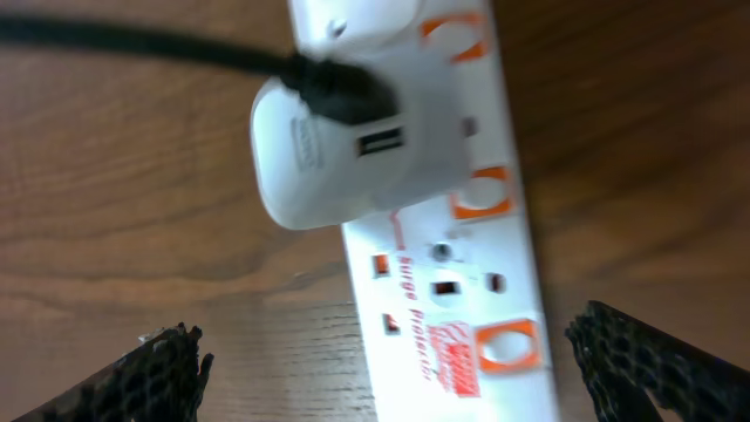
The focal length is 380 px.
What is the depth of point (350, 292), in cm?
17.5
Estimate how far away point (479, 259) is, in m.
0.132
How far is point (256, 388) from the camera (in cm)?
19.6
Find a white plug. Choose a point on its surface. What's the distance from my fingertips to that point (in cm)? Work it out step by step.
Where the fingertips would meet: at (370, 348), depth ≈ 9.5 cm
White plug: at (340, 171), depth ≈ 10.9 cm
Ahead = object depth − fingertip depth = 10.9 − 9.5 = 1.4 cm
Right of the fingertips ≈ -0.9 cm
Down from the fingertips ≈ -4.5 cm
Distance = √(ahead² + right² + down²) = √(1.4² + (-0.9)² + (-4.5)²) = 4.8 cm
